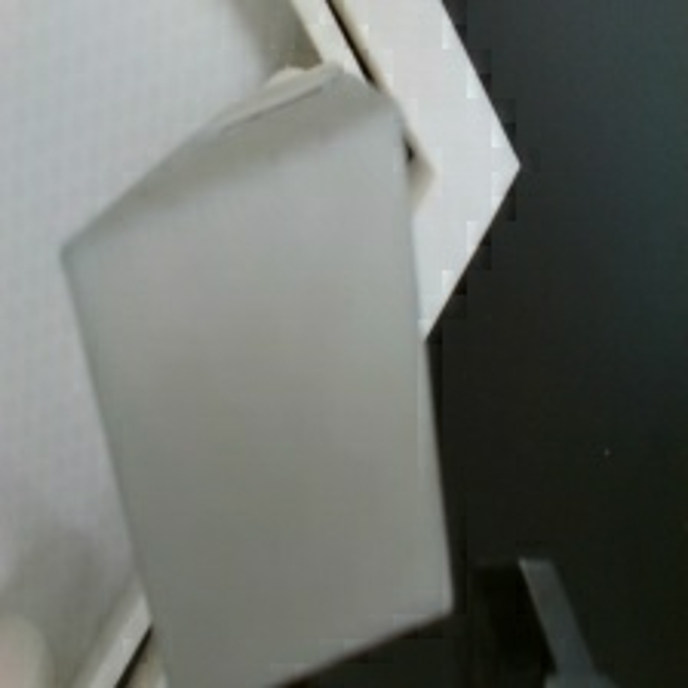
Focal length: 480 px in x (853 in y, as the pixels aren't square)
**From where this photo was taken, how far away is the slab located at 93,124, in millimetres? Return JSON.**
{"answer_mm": 160}

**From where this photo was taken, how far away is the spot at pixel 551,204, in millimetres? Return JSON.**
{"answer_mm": 188}

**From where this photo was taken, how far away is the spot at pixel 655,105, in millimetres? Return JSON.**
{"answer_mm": 186}

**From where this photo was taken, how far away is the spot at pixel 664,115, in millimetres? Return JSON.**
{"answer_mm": 187}

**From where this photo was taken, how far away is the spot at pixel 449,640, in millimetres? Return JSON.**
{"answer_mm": 219}

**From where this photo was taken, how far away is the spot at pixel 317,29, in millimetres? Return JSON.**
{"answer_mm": 140}

